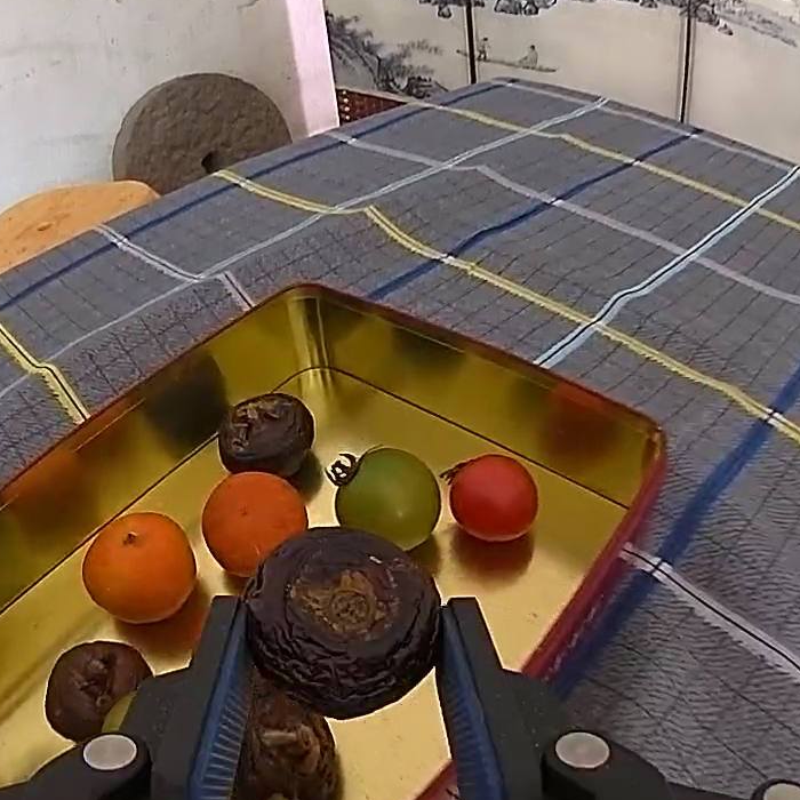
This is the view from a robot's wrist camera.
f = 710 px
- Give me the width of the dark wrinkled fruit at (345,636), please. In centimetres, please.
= 3.3
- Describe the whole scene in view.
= A gripper holds a dark, wrinkled, round item above a shiny gold tray with a red rim, which contains more dark items and some orange, green and red produce. The tray rests on a grey checked cloth with blue, yellow and white stripes. Behind it are a round stone-like disc, a pale wall and panels with ink-style landscape paintings.
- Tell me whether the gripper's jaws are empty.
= No, the jaws are holding something.
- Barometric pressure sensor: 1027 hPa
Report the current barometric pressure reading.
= 1027 hPa
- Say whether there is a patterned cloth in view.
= Yes, there is a patterned cloth in view.
